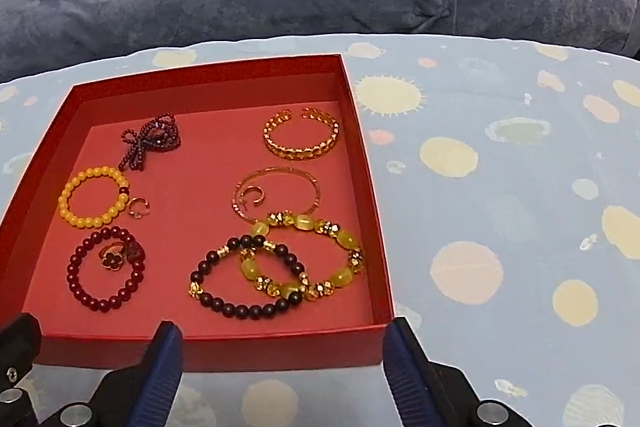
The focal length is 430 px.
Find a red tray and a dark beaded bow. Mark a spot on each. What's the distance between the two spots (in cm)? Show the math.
Red tray: pixel (219, 106), depth ≈ 36.8 cm
Dark beaded bow: pixel (158, 134), depth ≈ 35.7 cm
Gap in the image plane ≈ 5.8 cm
Depth gap = 36.8 - 35.7 = 1.1 cm
Straight-line distance = √(gap in the image plane² + depth gap²) = √(5.8² + 1.1²) = 5.9 cm
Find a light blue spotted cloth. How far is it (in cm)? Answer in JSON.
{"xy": [583, 247], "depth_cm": 25.1}
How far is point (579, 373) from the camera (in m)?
0.198
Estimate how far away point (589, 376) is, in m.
0.195
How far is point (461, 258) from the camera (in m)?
0.258
